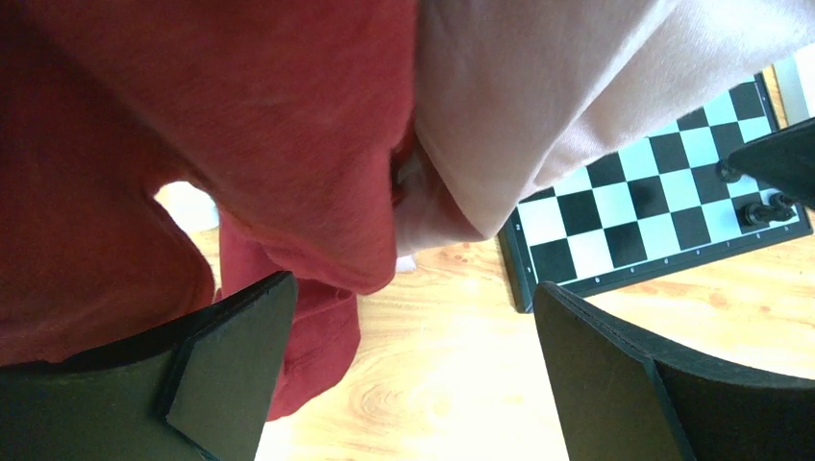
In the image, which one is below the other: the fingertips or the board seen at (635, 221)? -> The fingertips.
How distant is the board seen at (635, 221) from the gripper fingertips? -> ~246 mm.
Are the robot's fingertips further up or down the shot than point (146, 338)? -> Up.
